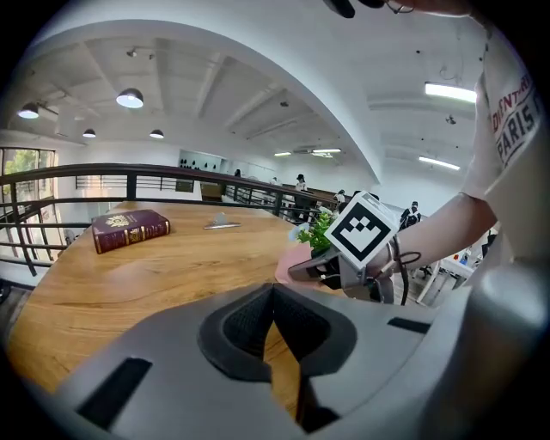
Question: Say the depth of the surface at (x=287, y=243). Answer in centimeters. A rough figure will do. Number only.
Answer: 51

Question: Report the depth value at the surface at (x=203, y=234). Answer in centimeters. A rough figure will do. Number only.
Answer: 41

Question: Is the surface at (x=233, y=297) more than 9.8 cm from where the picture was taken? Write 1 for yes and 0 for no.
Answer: 0

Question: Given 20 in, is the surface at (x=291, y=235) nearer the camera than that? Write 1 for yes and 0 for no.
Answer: 1

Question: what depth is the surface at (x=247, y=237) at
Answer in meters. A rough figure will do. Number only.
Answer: 0.48

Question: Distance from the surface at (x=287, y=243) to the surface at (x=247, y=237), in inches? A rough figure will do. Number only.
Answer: 6

